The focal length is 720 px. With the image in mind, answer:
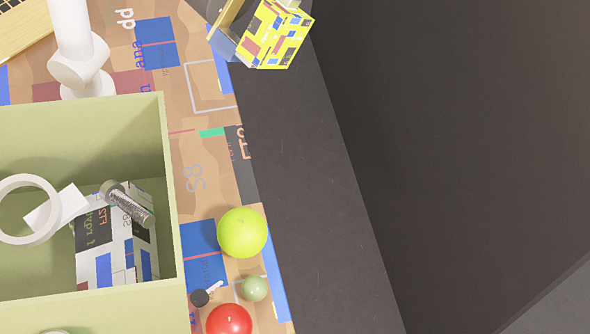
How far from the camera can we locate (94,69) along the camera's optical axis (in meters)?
1.059

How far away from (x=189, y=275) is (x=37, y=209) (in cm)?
22.8

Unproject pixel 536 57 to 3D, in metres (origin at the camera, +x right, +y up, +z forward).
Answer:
(0.313, 0.142, 0.935)

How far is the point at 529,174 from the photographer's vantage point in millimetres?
1004

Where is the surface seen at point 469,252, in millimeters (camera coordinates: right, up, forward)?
(302, -148, 1247)

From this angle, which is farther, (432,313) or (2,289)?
(432,313)

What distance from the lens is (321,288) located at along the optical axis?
5.610ft

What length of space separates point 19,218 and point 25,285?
10.5cm

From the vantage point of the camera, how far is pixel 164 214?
3.528ft

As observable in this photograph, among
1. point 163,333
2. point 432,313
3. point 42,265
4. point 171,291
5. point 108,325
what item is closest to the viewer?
point 171,291

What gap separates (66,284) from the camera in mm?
1011

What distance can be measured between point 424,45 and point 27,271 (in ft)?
2.471

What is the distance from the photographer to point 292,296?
1.695 meters

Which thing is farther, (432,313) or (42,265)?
(432,313)

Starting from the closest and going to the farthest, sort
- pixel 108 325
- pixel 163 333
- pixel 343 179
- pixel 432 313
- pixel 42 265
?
1. pixel 108 325
2. pixel 163 333
3. pixel 42 265
4. pixel 432 313
5. pixel 343 179

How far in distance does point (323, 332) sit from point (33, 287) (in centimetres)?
81.0

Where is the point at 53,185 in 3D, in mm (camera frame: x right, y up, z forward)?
(-357, -27, 1069)

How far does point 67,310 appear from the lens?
0.813 metres

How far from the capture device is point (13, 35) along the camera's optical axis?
1.195 meters

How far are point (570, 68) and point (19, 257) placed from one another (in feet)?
2.553

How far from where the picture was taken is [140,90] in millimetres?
1180

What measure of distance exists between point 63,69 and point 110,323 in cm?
38.3
